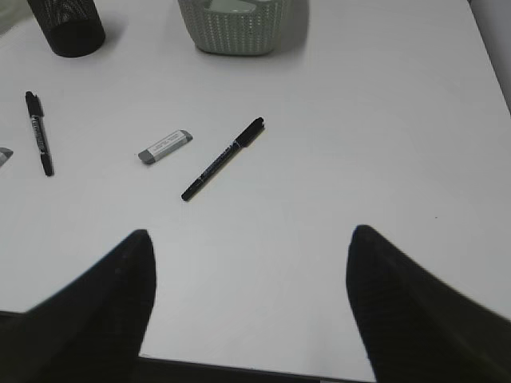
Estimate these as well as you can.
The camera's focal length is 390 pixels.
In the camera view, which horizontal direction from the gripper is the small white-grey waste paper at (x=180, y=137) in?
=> left
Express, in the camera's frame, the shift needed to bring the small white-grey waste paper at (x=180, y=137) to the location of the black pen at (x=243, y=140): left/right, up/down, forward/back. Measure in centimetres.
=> right by 7 cm / down by 0 cm / forward by 0 cm
